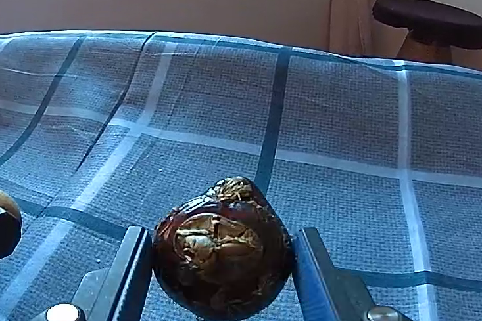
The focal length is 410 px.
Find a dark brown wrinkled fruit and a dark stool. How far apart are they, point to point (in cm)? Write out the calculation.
Dark brown wrinkled fruit: at (223, 259), depth ~ 10.7 cm
Dark stool: at (429, 26), depth ~ 163.0 cm
Gap in the image plane ~ 109.8 cm
Depth gap = 163.0 - 10.7 = 152.3 cm
Total distance = sqrt(gap in the image plane**2 + depth gap**2) = sqrt(109.8**2 + 152.3**2) = 187.8 cm
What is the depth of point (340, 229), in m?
0.232
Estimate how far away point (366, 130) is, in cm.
29.8
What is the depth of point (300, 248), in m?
0.111
